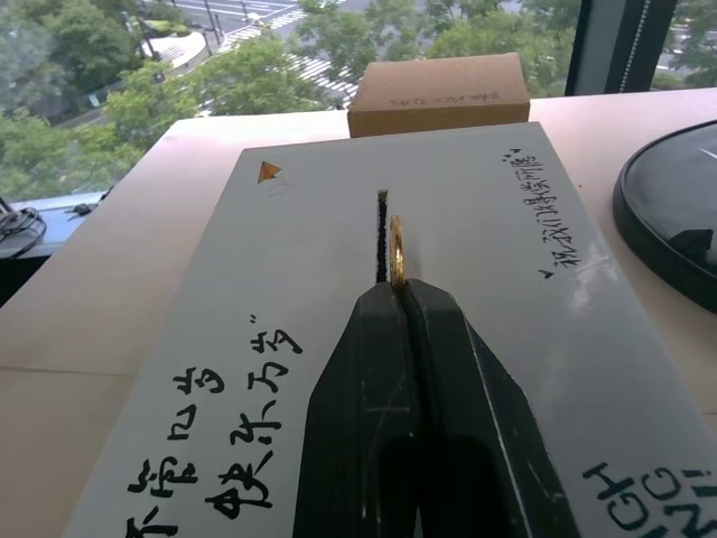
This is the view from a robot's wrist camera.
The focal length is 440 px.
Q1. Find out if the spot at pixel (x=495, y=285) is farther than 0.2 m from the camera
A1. no

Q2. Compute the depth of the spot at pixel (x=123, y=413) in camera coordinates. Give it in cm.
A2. 10.1 cm

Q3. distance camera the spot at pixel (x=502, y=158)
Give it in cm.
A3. 15.7 cm

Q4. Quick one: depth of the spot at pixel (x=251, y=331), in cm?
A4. 11.4 cm

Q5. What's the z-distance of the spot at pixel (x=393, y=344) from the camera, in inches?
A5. 2.7 in

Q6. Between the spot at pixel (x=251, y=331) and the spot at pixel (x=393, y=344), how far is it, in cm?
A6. 5.6 cm

